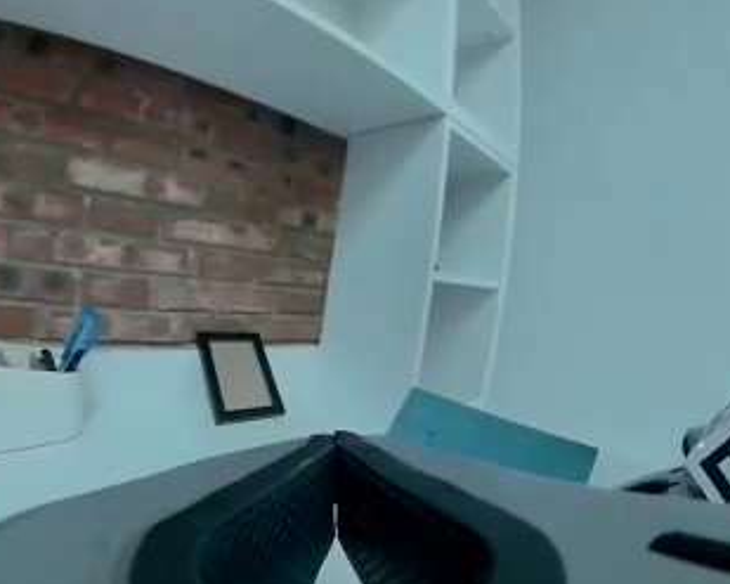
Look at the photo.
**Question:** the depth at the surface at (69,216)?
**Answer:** About 0.41 m.

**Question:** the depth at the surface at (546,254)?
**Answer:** About 0.95 m.

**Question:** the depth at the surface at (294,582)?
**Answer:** About 0.08 m.

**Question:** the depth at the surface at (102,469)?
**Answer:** About 0.30 m.

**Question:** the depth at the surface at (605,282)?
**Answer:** About 0.84 m.

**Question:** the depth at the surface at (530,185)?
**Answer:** About 0.97 m.

